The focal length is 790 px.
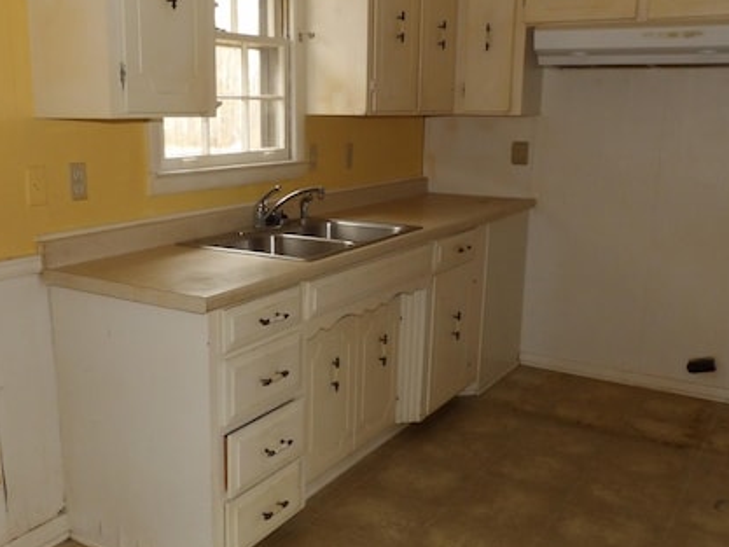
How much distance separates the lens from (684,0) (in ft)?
11.1

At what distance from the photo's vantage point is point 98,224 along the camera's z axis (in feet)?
7.86

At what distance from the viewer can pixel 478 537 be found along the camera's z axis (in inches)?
101

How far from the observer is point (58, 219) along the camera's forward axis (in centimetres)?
227

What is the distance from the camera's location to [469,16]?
3.80 m

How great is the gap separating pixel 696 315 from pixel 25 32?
3165 millimetres

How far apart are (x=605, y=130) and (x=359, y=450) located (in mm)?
1988

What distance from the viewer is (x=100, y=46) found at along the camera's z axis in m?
1.99

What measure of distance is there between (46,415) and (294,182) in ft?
4.70

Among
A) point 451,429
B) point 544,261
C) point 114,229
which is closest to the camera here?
point 114,229

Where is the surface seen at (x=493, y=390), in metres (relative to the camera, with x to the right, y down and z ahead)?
(0.62, 0.57, 3.90)

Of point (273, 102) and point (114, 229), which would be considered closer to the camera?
point (114, 229)

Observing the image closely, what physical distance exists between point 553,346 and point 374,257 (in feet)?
5.97

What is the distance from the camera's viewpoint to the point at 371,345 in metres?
2.88

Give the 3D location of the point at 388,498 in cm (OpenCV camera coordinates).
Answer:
(8, 79, 278)

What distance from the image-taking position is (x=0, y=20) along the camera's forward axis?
205 centimetres

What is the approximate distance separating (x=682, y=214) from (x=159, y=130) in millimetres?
2489

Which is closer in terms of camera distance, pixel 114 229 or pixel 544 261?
pixel 114 229

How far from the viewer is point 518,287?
4.14 meters

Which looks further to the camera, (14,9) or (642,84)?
(642,84)

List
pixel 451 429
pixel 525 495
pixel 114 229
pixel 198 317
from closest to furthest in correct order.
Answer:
pixel 198 317 < pixel 114 229 < pixel 525 495 < pixel 451 429

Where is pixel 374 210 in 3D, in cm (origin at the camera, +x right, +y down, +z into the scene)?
(4, -29, 362)

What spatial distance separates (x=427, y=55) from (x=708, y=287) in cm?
169
